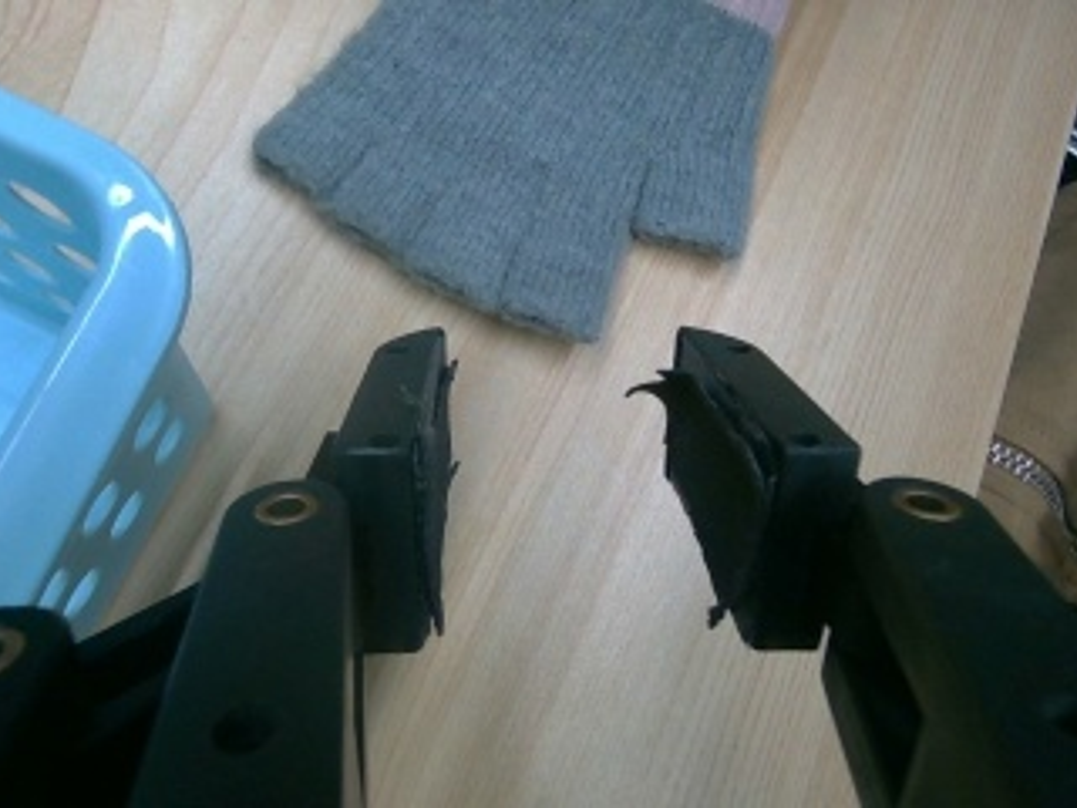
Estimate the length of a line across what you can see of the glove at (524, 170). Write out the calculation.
Real size ≈ 12.4 cm
Edges: (277, 170), (752, 170)
Apparent size = 752 - 277 = 475 px
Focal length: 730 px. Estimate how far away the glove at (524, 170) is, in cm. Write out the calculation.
Distance from the camera = focal length × real size / apparent size = 730 × 12.4 / 475 = 19.1 cm
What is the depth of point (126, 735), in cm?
6.2
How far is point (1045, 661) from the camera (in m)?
0.055
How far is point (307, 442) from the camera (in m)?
0.160
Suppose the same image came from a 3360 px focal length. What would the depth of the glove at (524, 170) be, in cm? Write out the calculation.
Distance from the camera = focal length × real size / apparent size = 3360 × 12.4 / 475 = 87.7 cm
